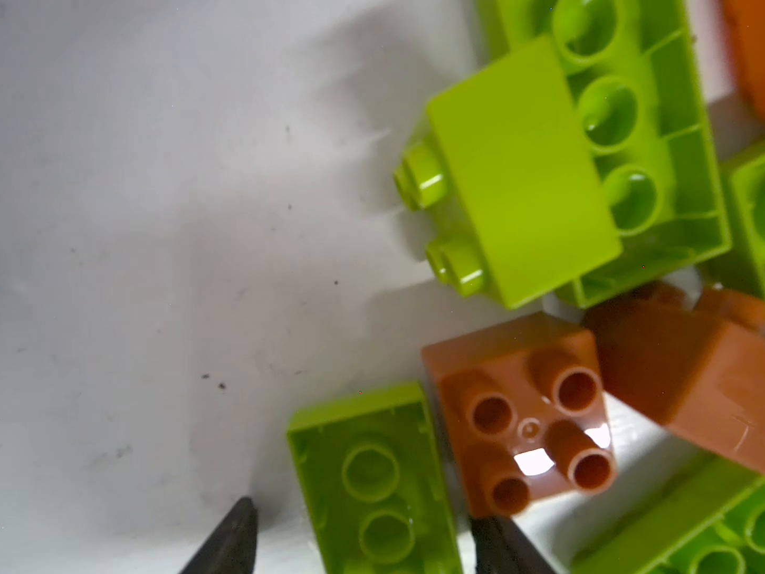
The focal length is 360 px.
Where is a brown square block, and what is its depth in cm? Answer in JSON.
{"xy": [515, 374], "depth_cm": 7.2}
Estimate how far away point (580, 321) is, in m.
0.089
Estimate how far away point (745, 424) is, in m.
0.060
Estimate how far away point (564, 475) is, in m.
0.071
